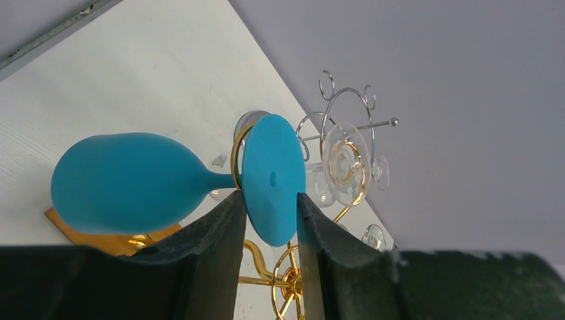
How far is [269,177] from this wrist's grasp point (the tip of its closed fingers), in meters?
0.011

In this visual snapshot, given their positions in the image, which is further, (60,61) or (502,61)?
(502,61)

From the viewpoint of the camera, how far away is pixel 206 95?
55.2 cm

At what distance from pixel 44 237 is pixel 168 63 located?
320 mm

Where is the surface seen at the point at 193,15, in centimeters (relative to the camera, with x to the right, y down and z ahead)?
(-16.7, -28.3, 54.7)

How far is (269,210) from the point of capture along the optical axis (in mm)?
152

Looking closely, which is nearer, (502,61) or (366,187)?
(366,187)

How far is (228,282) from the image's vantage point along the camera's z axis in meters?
0.095

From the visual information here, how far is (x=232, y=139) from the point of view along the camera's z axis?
588mm

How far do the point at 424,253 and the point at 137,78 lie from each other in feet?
1.687

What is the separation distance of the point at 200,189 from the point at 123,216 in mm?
43

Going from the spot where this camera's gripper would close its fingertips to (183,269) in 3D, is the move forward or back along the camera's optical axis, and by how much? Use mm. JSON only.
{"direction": "back", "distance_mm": 95}

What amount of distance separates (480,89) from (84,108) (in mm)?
677

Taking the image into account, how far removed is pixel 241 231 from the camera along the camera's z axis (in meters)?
0.125

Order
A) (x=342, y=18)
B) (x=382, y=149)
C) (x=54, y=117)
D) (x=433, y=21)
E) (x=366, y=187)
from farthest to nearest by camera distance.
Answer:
(x=382, y=149), (x=342, y=18), (x=433, y=21), (x=54, y=117), (x=366, y=187)

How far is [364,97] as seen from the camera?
668 millimetres

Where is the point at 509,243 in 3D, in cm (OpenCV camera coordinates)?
(69.6, 24.2, 86.8)

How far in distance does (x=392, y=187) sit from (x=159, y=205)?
837mm

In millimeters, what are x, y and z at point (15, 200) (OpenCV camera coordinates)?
(-315, 44, 338)

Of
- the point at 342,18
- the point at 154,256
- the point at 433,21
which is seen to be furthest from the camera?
the point at 342,18

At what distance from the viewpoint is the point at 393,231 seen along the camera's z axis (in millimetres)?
1088

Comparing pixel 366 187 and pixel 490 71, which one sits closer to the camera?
pixel 366 187

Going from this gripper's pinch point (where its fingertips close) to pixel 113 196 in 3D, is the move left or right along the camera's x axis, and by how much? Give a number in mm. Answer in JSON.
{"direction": "left", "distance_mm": 84}

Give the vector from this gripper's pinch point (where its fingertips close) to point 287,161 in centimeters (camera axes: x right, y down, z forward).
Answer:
(0.9, -1.8, 2.1)

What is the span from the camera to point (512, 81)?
510mm

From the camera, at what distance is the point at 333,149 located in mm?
234

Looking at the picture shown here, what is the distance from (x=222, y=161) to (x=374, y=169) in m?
0.288
